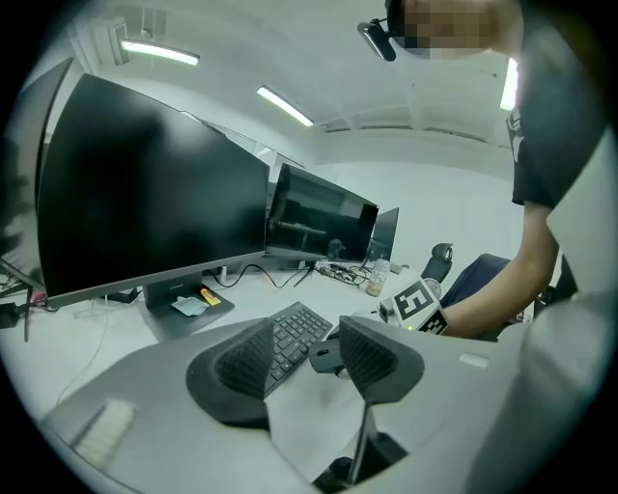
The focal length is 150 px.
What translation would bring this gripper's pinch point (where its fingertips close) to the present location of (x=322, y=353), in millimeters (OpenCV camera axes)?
(13, 127, 100)

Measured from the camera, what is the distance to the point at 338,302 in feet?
1.789

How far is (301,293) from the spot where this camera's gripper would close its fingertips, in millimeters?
464

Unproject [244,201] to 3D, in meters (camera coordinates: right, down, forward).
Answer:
(-0.188, -0.130, 0.392)

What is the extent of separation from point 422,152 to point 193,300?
374.8cm

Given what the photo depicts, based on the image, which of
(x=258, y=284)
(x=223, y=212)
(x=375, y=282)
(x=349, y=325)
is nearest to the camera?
(x=349, y=325)

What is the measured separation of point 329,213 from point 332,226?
0.210 feet

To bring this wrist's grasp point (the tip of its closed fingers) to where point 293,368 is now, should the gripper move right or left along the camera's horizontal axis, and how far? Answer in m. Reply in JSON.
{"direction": "left", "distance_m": 0.039}

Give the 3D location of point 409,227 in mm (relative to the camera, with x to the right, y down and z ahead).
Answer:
(1855, -345, 2376)

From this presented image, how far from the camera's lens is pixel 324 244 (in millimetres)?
692

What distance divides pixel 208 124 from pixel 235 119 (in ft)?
10.045

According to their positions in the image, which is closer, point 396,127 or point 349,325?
point 349,325

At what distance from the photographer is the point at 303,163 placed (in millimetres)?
3529

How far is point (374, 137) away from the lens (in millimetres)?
2771

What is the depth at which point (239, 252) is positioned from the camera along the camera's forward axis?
1.305ft

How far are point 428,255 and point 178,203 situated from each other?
120.85 inches

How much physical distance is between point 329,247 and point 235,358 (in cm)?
66.9

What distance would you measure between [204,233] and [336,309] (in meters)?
0.470

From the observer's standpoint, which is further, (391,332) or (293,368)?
(293,368)

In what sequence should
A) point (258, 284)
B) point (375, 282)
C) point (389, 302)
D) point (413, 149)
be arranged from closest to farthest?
point (389, 302) → point (258, 284) → point (375, 282) → point (413, 149)

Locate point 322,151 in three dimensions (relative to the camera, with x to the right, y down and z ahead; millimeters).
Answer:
(346, -2620, 3636)

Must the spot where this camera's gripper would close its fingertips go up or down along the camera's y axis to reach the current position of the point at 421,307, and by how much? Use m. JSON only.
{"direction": "down", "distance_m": 0.031}

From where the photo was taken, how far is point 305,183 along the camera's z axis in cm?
54.9

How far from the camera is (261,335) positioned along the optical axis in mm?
91

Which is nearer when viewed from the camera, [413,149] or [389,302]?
[389,302]

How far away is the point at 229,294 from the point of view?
42.3 centimetres

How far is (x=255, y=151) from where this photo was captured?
2.604 m
